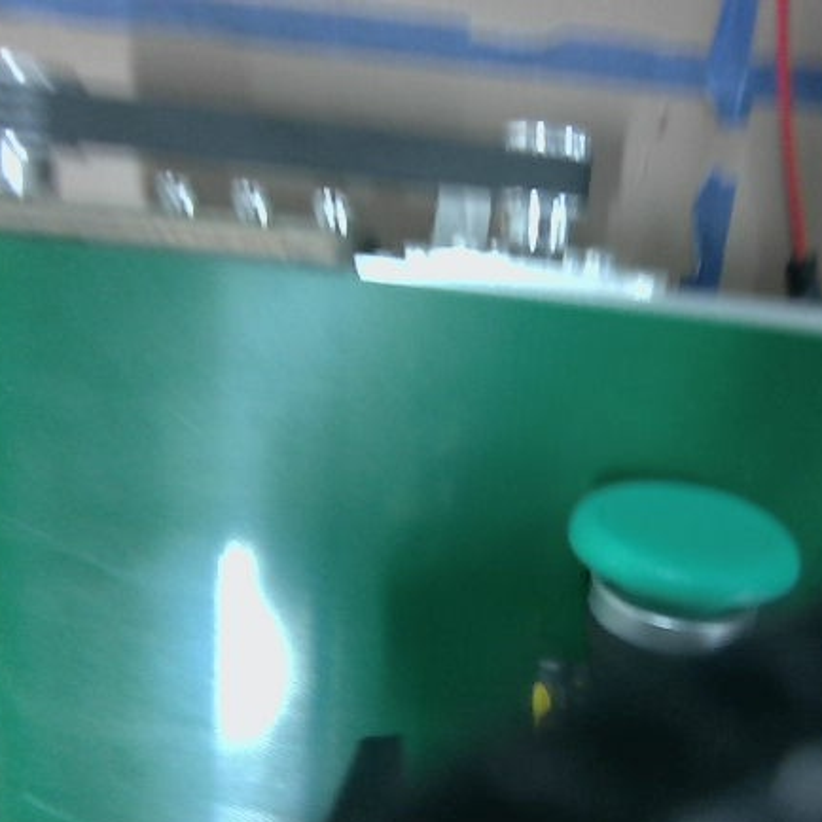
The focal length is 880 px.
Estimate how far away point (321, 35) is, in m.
0.210
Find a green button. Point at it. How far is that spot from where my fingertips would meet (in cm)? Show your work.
Where the fingertips would meet: at (590, 773), depth: about 16.0 cm
Green button: at (688, 548), depth: about 15.9 cm
Ahead = object depth - fingertip depth = 15.9 - 16.0 = -0.1 cm
Right of the fingertips: about 1.8 cm
Down from the fingertips: about -4.1 cm
Distance = sqrt(ahead^2 + right^2 + down^2) = sqrt((-0.1)^2 + 1.8^2 + (-4.1)^2) = 4.5 cm
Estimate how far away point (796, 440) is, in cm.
15.9
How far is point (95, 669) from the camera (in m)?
0.177
